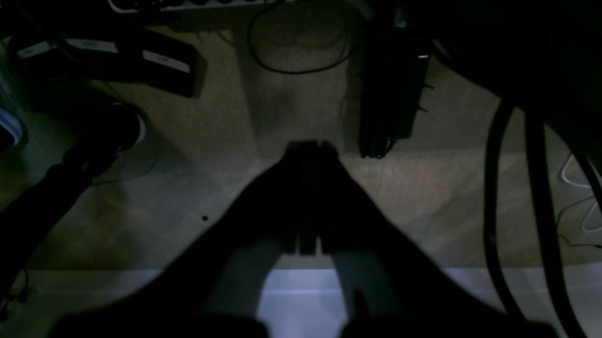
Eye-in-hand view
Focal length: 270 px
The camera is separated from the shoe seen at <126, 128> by 0.679 metres.
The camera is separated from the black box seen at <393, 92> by 0.592 metres.
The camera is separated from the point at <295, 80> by 0.633 metres.
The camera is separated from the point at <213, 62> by 0.614 metres.
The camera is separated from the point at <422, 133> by 0.721 metres.
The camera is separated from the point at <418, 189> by 0.864 metres.
